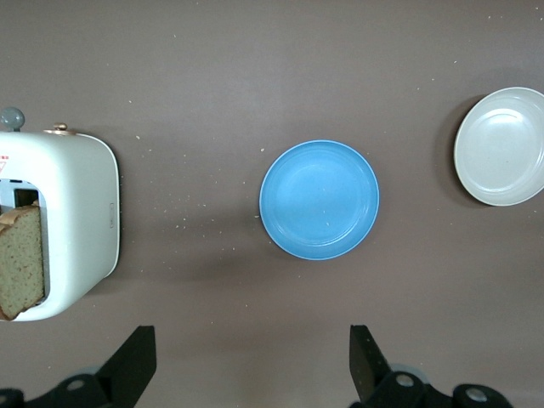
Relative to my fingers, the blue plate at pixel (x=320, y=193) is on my right.
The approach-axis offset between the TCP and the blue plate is sixteen inches.
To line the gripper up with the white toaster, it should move nine inches left and three inches up.
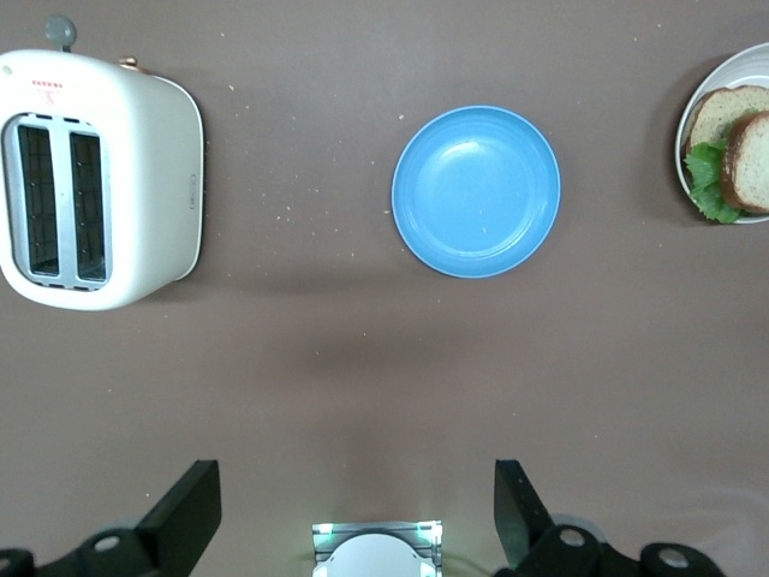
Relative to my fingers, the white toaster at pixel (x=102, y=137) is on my left.
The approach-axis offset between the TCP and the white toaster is nine inches.
